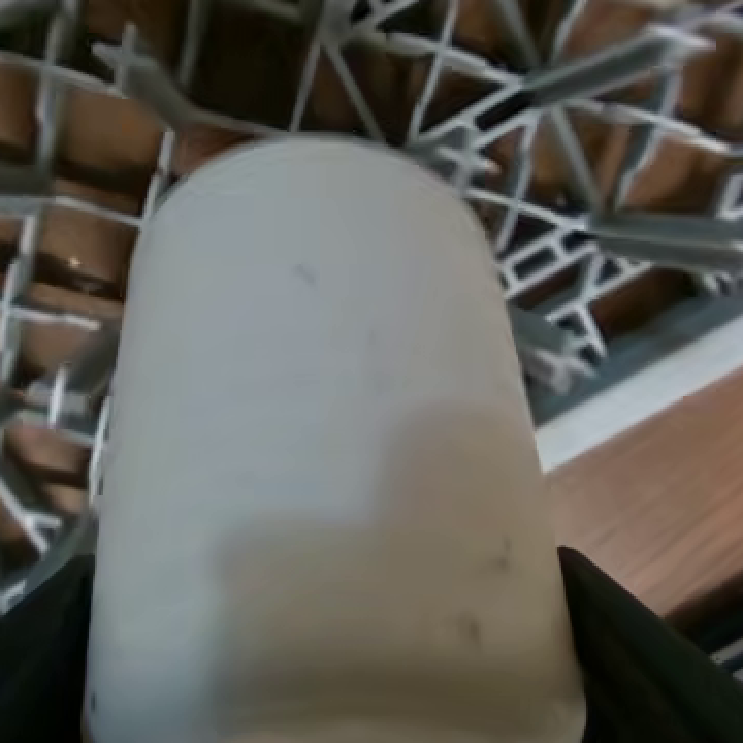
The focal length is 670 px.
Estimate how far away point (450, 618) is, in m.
0.068
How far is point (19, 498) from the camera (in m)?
0.241
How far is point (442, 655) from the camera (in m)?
0.066
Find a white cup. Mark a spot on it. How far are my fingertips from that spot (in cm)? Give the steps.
Where the fingertips would meet: at (312, 614), depth ~ 9.5 cm
White cup: at (320, 415), depth ~ 7.7 cm
Forward = object depth - fingertip depth = 7.7 - 9.5 = -1.8 cm
Right of the fingertips ~ 0.1 cm
Down from the fingertips ~ -2.9 cm
Straight-line distance = sqrt(forward**2 + right**2 + down**2) = sqrt((-1.8)**2 + 0.1**2 + (-2.9)**2) = 3.4 cm
